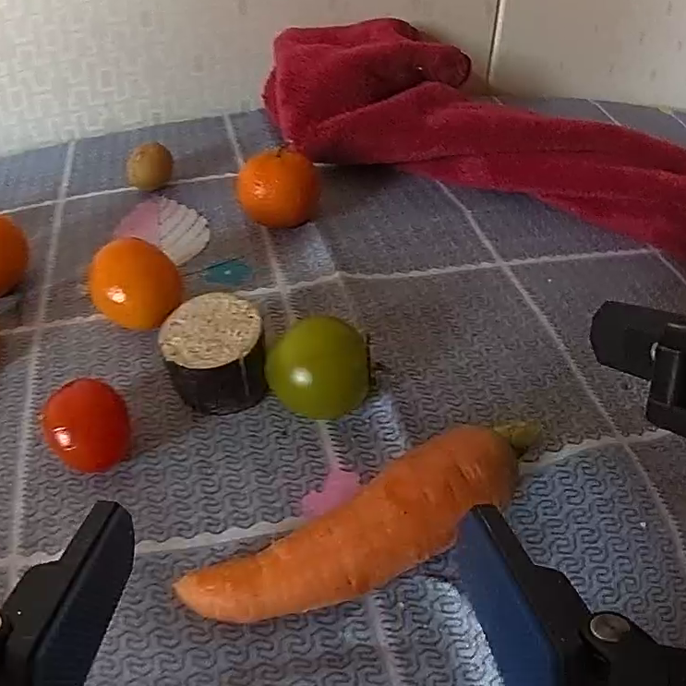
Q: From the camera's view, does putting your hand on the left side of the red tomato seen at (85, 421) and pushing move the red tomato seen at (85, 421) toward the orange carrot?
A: yes
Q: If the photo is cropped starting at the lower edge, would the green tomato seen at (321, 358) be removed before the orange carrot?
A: no
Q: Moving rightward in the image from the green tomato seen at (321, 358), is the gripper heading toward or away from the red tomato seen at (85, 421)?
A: away from
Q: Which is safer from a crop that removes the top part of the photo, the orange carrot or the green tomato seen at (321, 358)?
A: the orange carrot
